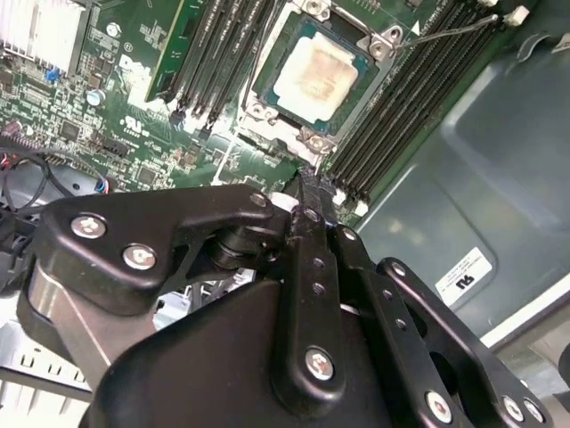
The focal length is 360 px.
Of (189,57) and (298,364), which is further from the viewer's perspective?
(189,57)

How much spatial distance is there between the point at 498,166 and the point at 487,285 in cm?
6.7

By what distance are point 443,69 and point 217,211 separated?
0.19m

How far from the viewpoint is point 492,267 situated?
0.16 m

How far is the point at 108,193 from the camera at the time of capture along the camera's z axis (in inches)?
3.12

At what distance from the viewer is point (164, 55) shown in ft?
0.62

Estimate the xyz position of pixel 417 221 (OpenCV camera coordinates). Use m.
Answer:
(0.085, 0.006, 0.225)

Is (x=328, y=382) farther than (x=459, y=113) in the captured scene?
No

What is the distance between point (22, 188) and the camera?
0.27 meters

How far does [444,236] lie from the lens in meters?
0.20

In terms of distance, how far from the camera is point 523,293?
0.14 m

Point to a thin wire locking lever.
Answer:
[445, 33]

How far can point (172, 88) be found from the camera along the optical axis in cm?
22.4

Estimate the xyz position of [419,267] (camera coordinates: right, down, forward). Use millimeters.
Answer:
(79, 32, 205)

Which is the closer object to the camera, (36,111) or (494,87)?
(494,87)

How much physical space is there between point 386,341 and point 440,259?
0.430 feet

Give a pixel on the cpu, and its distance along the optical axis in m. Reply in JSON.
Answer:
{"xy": [322, 73], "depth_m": 0.218}

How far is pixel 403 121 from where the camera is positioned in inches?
9.47

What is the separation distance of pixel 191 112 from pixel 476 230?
0.597 ft
